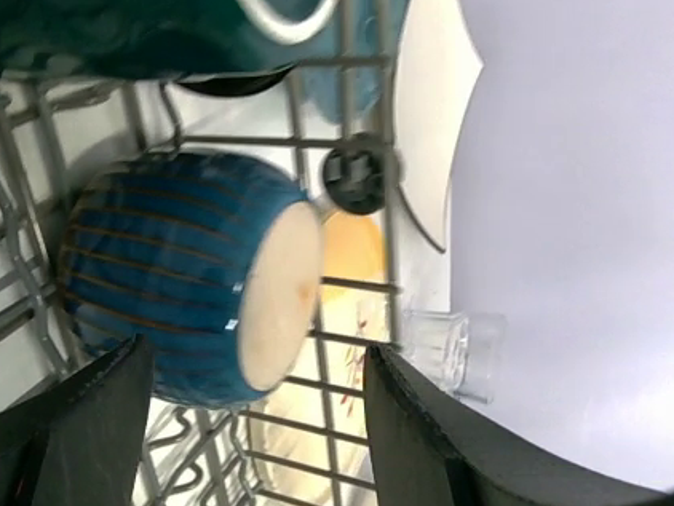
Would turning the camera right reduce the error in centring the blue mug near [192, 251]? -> no
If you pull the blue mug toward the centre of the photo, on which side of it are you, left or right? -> right
